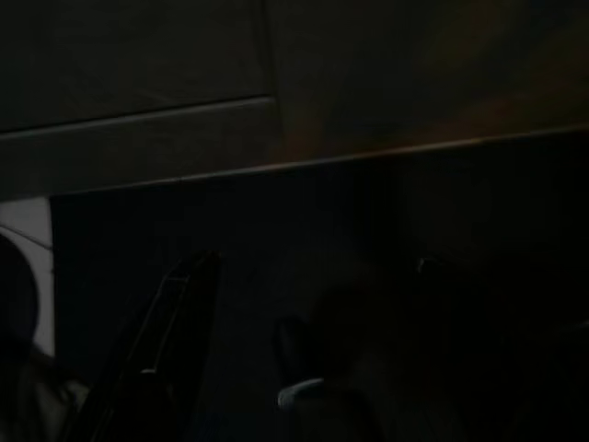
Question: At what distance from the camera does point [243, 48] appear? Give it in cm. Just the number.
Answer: 29.1

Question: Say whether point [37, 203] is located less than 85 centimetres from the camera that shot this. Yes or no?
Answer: yes

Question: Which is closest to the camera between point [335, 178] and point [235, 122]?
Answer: point [235, 122]

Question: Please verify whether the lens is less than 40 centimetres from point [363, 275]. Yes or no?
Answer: no

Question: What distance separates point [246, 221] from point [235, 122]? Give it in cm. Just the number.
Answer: 26.9

